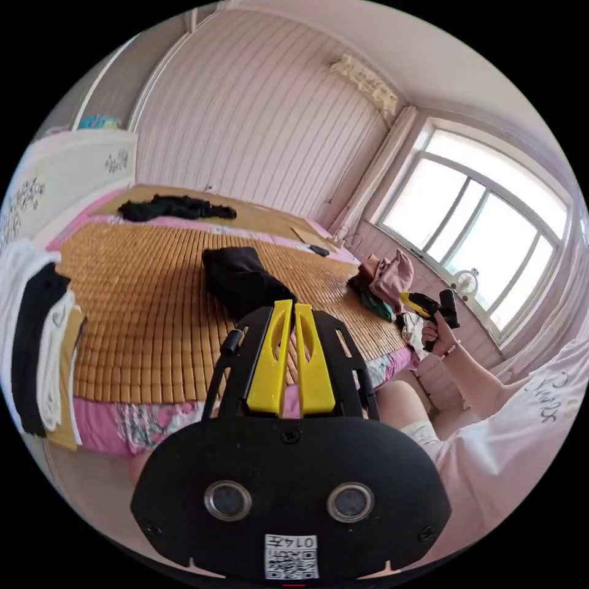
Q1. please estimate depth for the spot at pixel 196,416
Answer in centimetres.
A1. The spot at pixel 196,416 sits about 27.8 cm away.

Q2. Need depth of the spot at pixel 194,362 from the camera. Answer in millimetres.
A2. Maybe 363 mm.

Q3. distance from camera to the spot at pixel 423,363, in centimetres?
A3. Roughly 164.4 cm from the viewpoint.

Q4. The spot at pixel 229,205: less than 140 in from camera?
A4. yes

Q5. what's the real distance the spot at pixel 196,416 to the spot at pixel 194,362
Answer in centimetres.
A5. Roughly 13.1 cm in a straight line.

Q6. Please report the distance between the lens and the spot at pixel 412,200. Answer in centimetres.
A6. I'd estimate 188.5 cm.

